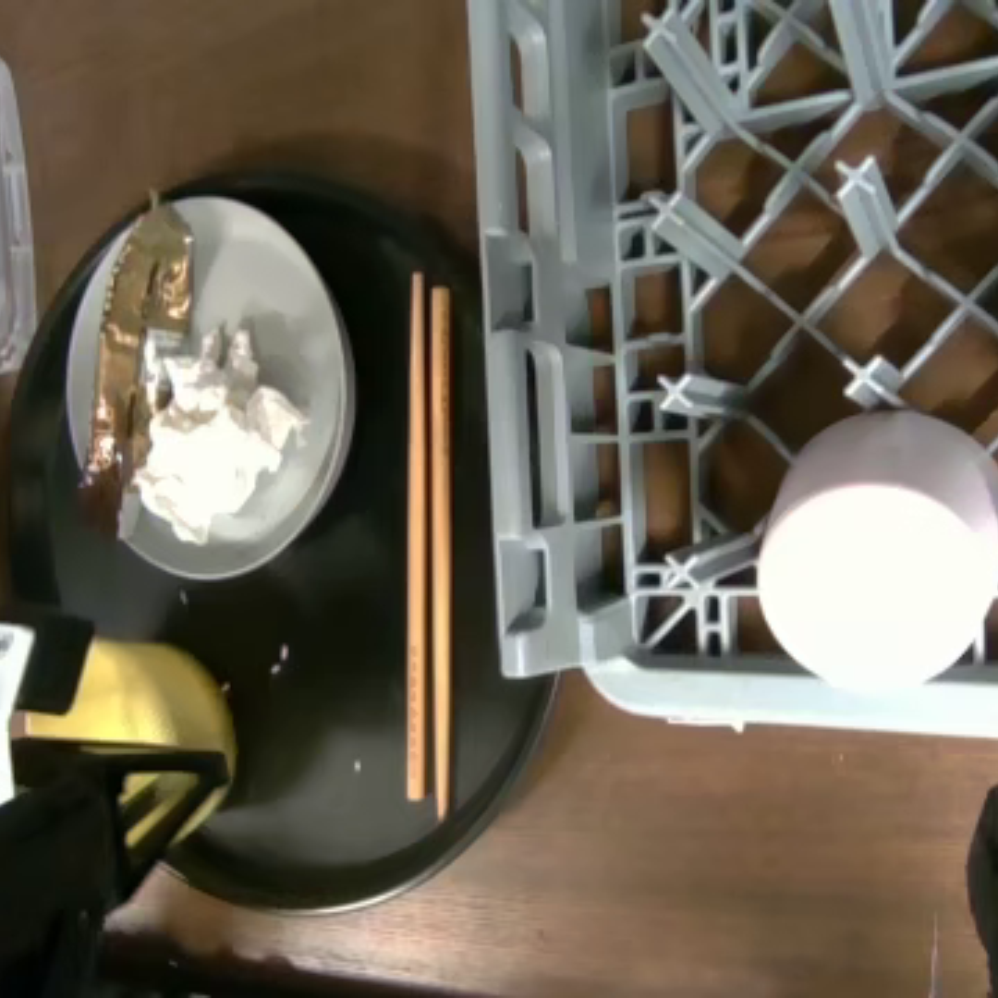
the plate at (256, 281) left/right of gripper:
left
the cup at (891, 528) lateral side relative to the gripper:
right
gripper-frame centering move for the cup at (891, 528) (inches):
right by 3.5, down by 1.2
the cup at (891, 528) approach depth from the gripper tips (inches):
5.2
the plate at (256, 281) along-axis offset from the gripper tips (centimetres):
37.6
